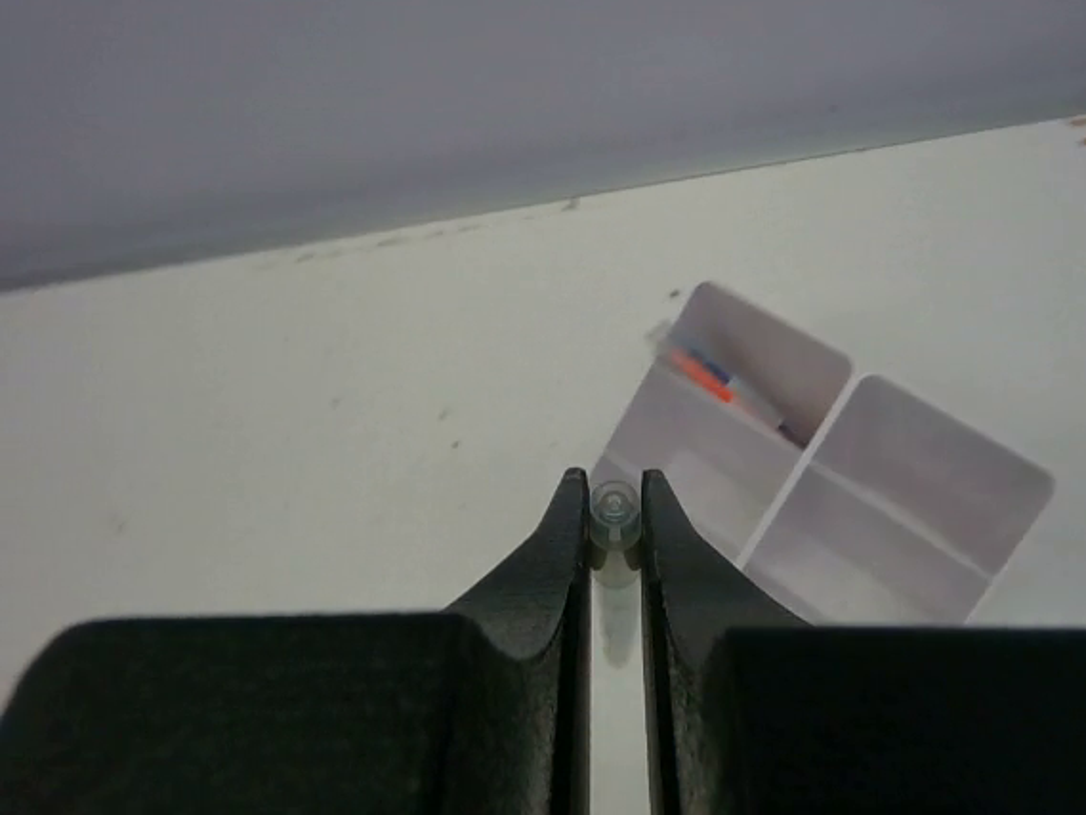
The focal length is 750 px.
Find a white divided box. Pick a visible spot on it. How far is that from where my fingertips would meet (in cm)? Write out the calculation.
Where the fingertips would meet: pixel (618, 474), depth ≈ 14.9 cm
White divided box: pixel (884, 516), depth ≈ 34.1 cm
Forward = object depth - fingertip depth = 34.1 - 14.9 = 19.2 cm
Right of the fingertips ≈ 11.9 cm
Down from the fingertips ≈ 4.2 cm
Total distance = sqrt(forward^2 + right^2 + down^2) = sqrt(19.2^2 + 11.9^2 + 4.2^2) = 23.0 cm
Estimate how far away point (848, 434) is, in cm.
36.0
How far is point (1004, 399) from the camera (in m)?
0.47
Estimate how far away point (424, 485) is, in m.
0.52
